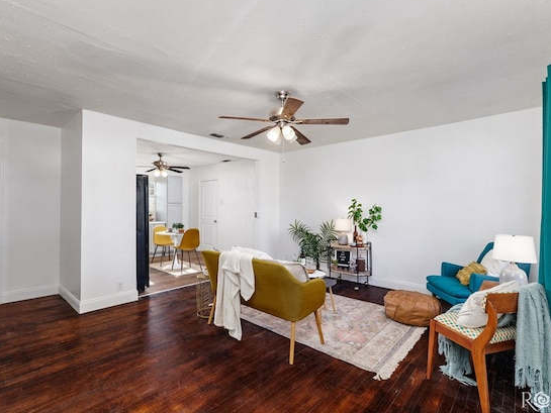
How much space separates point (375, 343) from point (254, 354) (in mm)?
1184

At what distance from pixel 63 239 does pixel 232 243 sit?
3602mm

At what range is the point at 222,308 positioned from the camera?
2875 mm

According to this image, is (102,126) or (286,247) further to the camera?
(286,247)

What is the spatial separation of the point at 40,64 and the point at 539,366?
424 centimetres

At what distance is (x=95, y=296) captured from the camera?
345 centimetres

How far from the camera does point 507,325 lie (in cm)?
208

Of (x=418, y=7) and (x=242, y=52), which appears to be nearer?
(x=418, y=7)

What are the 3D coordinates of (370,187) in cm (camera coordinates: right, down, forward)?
(160, -33, 484)

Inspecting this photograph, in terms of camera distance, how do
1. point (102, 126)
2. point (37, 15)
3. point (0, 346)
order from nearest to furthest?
point (37, 15) < point (0, 346) < point (102, 126)

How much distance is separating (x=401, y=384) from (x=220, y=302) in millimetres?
1723

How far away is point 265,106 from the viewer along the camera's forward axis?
3.28 meters

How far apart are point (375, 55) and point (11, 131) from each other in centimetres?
459

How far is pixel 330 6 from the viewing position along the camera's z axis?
167cm

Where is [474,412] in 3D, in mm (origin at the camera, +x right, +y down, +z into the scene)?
(1296, 1347, 1877)

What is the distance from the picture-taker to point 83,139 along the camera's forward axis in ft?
11.0

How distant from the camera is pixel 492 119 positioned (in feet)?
12.3

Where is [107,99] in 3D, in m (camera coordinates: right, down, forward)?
(-1.86, -1.19, 3.05)

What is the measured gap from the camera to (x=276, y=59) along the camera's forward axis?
2.25 metres

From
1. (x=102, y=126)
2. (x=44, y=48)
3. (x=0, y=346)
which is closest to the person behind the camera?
(x=44, y=48)

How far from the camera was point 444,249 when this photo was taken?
13.6ft

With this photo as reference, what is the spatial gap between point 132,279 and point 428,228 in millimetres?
4331

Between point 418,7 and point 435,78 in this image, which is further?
point 435,78
